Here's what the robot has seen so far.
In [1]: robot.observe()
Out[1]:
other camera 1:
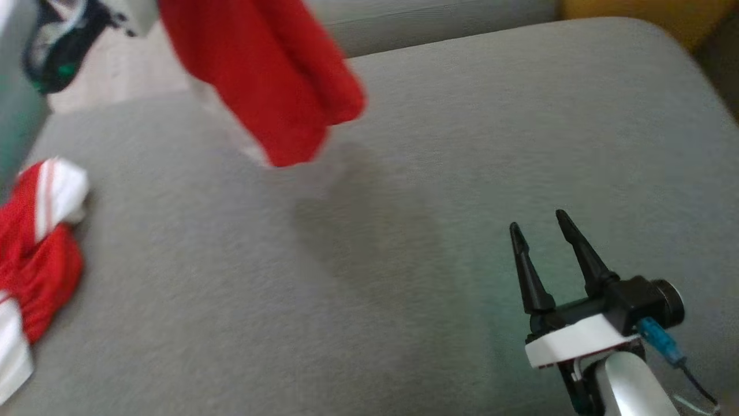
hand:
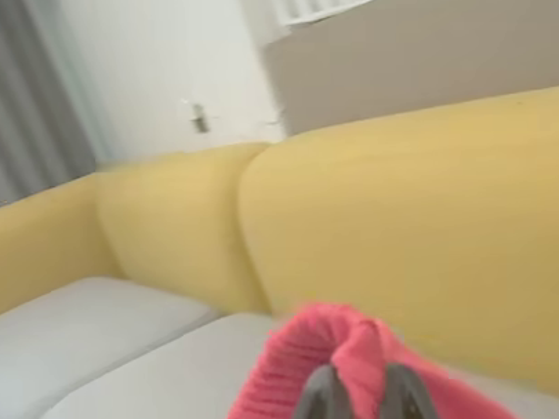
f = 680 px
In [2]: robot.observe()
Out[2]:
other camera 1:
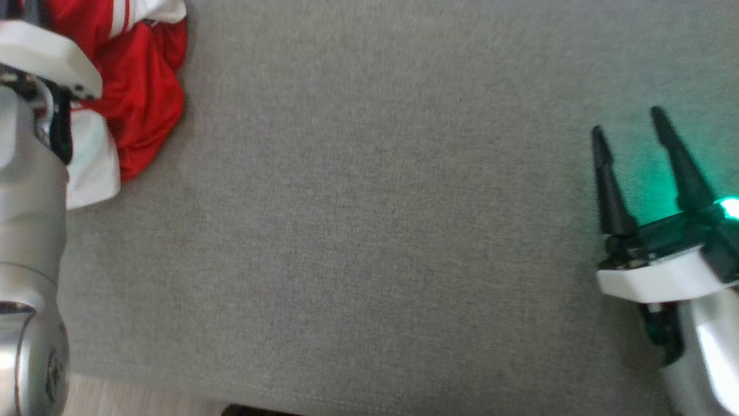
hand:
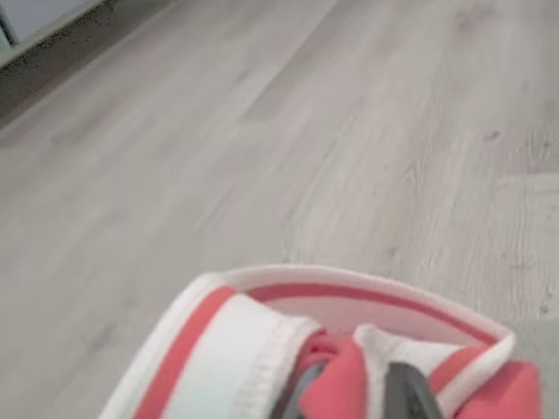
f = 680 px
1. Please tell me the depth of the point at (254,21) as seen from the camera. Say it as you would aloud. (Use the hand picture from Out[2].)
Two hundred twenty-three centimetres.
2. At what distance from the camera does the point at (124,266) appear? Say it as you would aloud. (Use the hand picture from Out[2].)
One hundred eighteen centimetres.
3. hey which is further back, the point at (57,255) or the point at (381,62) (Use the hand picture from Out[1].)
The point at (57,255).
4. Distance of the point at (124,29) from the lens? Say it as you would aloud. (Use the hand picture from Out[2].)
Two hundred fifty-nine centimetres.
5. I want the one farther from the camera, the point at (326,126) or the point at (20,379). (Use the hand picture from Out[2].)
The point at (326,126).
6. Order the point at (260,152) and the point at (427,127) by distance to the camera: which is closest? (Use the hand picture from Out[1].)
The point at (427,127).
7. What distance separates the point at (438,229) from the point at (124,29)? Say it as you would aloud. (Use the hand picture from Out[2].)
One hundred eighty-seven centimetres.
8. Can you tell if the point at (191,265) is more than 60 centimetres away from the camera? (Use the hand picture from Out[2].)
Yep.
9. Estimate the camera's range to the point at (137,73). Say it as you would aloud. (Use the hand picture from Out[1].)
Two hundred sixty-two centimetres.
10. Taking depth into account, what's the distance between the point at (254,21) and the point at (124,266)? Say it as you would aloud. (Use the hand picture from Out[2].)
One hundred twenty-six centimetres.
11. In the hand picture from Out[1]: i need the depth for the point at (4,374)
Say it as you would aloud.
One hundred seventy-six centimetres.
